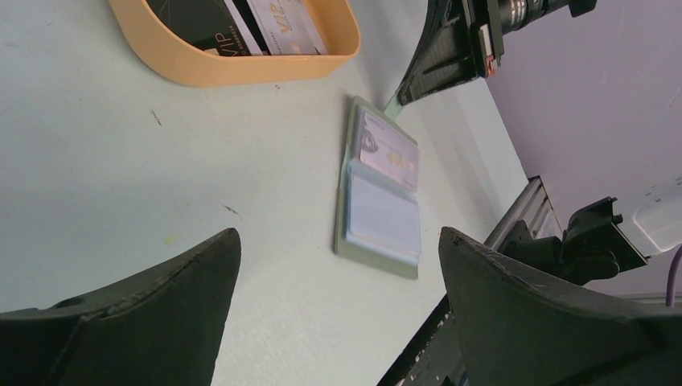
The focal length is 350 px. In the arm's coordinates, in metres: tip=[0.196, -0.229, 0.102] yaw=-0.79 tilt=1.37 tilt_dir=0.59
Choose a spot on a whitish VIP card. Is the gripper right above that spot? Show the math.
Whitish VIP card: pixel (387, 152)
Going straight down, the gripper lands at: (234, 270)
Gap right in the image ≈ 0.139 m
Gap up in the image ≈ 0.134 m
Image right, in the arm's axes = (cos(yaw), sin(yaw)) = (cos(-0.79), sin(-0.79)) = (0.704, -0.710)
Image up, in the arm's axes = (-sin(yaw), cos(yaw)) = (0.710, 0.704)
Move = gap right · image right + gap up · image up = 0.139 · (0.704, -0.710) + 0.134 · (0.710, 0.704) = (0.193, -0.004) m
Goal = tip + move = (0.196, -0.229) + (0.193, -0.004) = (0.389, -0.233) m
Distance to move = √(0.193² + (-0.004)²) = 0.193 m
Lined up (within 0.02 m)? 0.193 ≥ 0.02, so no
